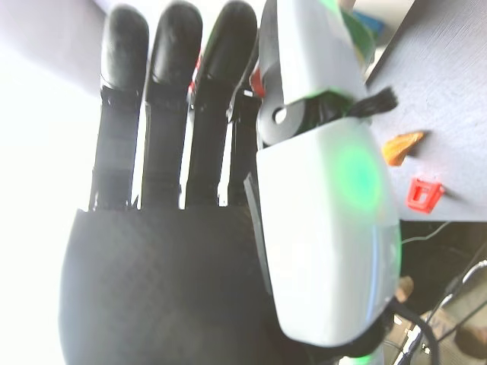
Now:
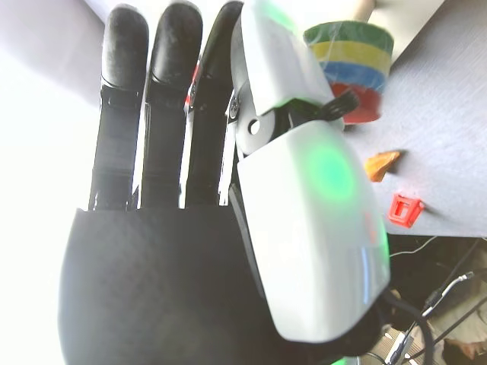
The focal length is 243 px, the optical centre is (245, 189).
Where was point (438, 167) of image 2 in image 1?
[465, 148]
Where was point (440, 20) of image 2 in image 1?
out of view
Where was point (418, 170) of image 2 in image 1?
[441, 152]
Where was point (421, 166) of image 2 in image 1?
[445, 147]
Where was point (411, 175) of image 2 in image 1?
[433, 157]
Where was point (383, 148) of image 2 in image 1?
[405, 129]
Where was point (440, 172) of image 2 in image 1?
[467, 153]
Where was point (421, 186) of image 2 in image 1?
[444, 169]
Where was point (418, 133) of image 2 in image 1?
[445, 111]
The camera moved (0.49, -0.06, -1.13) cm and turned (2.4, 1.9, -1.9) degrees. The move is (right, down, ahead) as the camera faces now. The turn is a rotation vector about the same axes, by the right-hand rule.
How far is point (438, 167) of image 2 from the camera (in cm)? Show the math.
Match in image 1: (465, 148)
Lens distortion: too large to triangulate
Estimated depth ≈ 23.6 cm
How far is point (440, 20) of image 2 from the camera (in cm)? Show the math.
Match in image 1: out of view, so can't triangulate
Estimated depth ≈ 10.8 cm
